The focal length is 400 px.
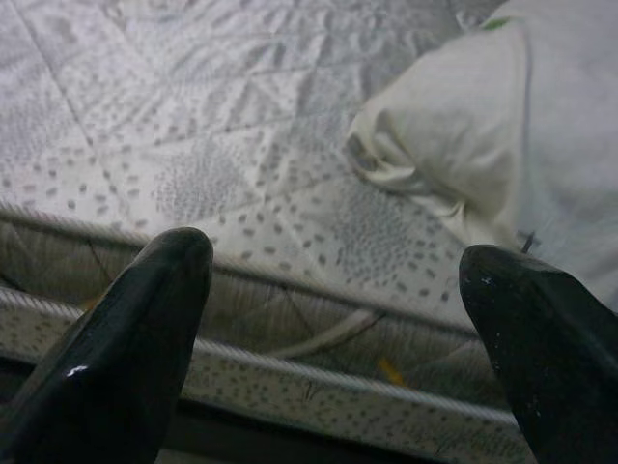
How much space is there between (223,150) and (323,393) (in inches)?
9.23

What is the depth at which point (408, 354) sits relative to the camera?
288mm

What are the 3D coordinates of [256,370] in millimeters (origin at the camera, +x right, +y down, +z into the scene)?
(-47, 113, 317)

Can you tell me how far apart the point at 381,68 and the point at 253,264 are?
407 millimetres

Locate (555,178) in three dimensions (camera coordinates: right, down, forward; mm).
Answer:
(161, -36, 263)

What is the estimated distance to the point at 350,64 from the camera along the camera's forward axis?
551 mm

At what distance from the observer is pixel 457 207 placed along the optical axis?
34.3 centimetres

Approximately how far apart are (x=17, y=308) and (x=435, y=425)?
1.167 ft

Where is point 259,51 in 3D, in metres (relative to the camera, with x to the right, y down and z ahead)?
(-0.075, -0.241, 0.525)

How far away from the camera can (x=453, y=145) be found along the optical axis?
31.1cm

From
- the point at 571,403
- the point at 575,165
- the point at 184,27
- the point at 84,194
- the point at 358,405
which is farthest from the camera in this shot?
the point at 184,27

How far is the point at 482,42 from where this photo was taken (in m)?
0.33

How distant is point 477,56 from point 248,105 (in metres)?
0.23

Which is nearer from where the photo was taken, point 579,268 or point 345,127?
point 579,268

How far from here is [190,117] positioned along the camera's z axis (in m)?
0.39

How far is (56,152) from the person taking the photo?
326 millimetres

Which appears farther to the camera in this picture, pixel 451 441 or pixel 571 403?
pixel 451 441

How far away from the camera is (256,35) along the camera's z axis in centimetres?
56.1

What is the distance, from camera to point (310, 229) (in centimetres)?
31.6

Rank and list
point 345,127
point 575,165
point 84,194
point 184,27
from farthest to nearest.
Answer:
point 184,27 → point 345,127 → point 84,194 → point 575,165

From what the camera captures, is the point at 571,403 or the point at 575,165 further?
the point at 575,165

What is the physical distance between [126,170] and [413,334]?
0.26 metres

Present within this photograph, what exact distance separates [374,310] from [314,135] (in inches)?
8.14
